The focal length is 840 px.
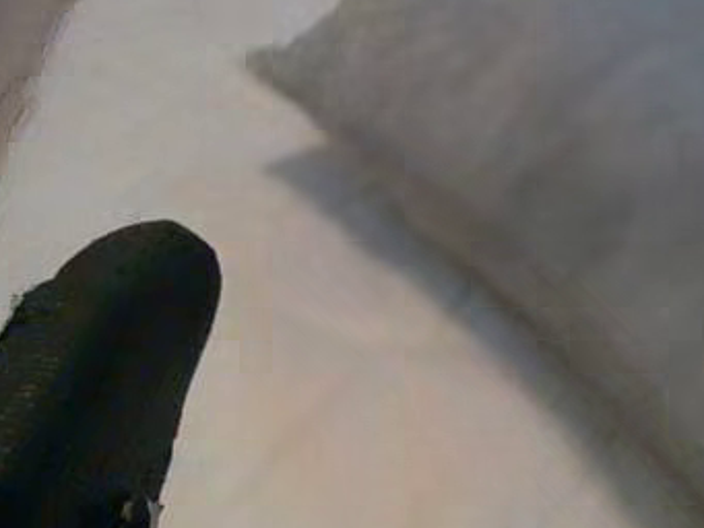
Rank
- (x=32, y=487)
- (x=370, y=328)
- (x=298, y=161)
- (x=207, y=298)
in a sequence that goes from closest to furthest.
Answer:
1. (x=32, y=487)
2. (x=207, y=298)
3. (x=370, y=328)
4. (x=298, y=161)

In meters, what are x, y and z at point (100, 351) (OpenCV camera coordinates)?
(-0.022, 0.008, 0.075)

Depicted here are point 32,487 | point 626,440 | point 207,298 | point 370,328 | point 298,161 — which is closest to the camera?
point 32,487

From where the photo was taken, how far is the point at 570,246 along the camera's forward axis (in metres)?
0.269

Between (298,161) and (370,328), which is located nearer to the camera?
(370,328)

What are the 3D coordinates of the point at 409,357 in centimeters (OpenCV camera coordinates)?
(2.6, 4.1, 37.3)

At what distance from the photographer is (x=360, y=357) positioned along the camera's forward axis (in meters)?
0.378

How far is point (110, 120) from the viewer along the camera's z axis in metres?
0.627

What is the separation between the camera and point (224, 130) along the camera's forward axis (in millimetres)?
578

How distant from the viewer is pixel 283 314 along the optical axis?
0.410m

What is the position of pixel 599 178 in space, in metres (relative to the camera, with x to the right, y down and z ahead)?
(0.079, -0.027, 0.262)

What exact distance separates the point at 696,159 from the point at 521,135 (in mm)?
67

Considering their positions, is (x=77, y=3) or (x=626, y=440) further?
(x=77, y=3)

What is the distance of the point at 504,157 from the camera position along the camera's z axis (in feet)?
0.971

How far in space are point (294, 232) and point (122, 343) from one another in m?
0.385

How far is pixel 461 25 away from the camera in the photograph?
338 mm

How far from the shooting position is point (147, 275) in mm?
90

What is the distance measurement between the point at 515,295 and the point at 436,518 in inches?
3.44

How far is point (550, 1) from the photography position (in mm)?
315

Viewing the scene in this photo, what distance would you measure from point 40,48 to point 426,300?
0.541 meters

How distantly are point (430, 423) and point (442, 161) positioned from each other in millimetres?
105

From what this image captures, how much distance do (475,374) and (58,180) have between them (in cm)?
34.3
